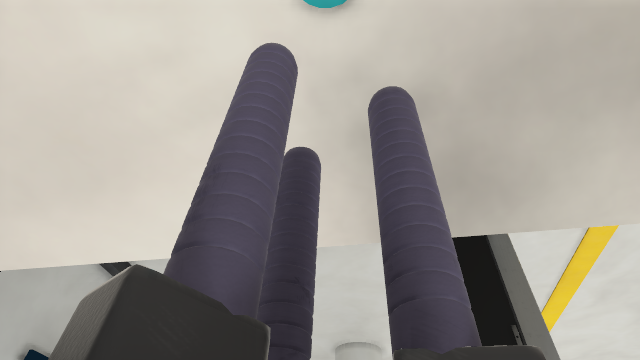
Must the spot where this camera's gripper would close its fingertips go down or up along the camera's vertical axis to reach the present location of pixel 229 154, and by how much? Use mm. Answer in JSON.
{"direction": "down", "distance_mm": 23}

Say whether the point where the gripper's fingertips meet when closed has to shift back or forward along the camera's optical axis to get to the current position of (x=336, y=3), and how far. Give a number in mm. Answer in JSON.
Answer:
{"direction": "forward", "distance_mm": 32}

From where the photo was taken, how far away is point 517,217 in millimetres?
285

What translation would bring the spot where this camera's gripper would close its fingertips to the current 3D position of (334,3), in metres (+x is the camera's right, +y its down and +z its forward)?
(0.006, -0.056, 0.032)

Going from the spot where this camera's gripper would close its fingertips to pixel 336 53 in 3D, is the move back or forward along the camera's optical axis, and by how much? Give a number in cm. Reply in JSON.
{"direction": "forward", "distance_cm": 5.6}

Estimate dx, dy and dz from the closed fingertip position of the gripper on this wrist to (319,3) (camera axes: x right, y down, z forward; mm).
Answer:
(-1, -56, 32)

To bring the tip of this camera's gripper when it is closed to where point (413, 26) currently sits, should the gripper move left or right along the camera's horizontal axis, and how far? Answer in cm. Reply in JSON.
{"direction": "right", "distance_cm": 4.7}

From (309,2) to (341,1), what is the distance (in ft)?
0.050

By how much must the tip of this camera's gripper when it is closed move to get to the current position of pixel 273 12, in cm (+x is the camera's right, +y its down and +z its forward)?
(-2.5, -5.6, 4.2)

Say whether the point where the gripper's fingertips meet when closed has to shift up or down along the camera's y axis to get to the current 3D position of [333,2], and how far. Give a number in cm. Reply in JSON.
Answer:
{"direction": "up", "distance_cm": 5.6}

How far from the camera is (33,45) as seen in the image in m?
0.198

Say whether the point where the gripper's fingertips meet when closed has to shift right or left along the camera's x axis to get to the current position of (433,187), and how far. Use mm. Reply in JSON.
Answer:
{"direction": "right", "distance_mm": 28}

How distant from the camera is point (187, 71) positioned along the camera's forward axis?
20.5 centimetres

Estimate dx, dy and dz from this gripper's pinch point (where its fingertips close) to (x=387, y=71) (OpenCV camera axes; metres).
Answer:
(0.037, -0.033, 0.063)

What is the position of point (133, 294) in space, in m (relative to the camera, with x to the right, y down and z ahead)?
(-0.023, 0.014, 0.044)

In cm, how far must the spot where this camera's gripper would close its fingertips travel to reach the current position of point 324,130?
9.3

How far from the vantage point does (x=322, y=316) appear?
2361 mm

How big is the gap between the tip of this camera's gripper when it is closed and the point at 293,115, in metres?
0.089
